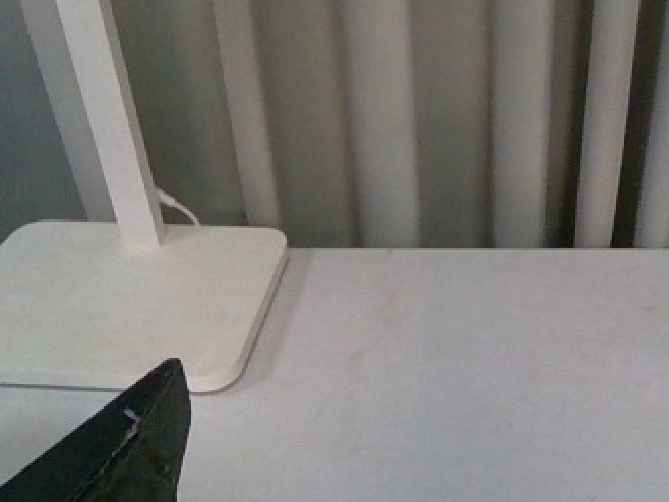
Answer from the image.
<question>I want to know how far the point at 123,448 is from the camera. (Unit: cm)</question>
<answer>Estimated at 8.6 cm.</answer>
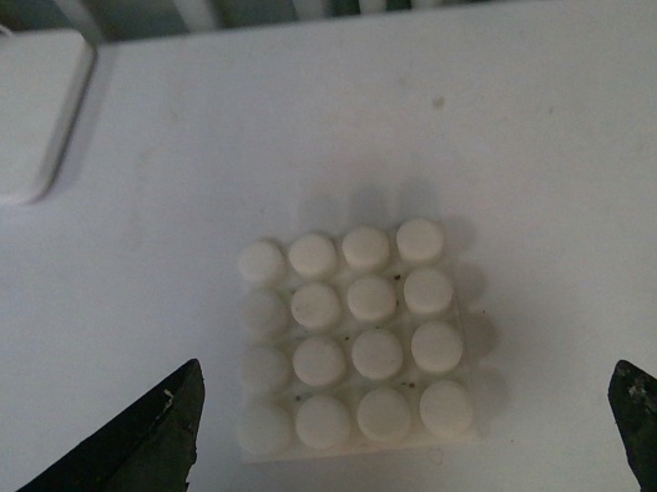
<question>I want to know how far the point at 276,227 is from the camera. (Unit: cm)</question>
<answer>Estimated at 32.7 cm.</answer>
